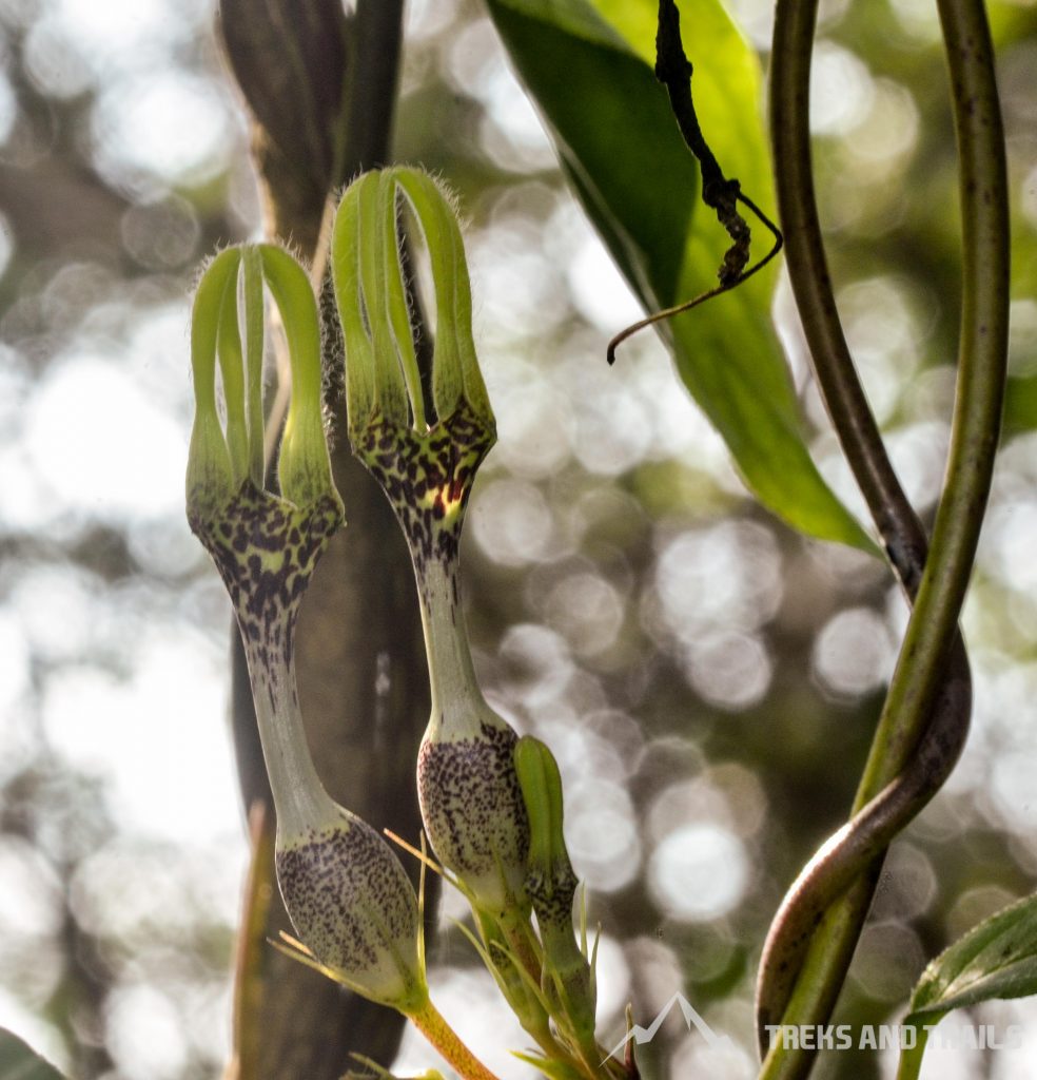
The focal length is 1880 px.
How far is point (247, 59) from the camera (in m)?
0.125
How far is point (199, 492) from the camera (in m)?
0.100
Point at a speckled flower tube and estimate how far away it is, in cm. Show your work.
Location: (268, 601)
Opposite edges: (224, 251), (359, 990)
Span in the image = sqrt((359 - 224)**2 + (990 - 251)**2) = 751 px
Actual span ~ 4.0 cm
Depth = focal length * actual span / span in the image = 1880 * 4.0 / 751 = 10.0 cm
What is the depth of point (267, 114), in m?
0.125
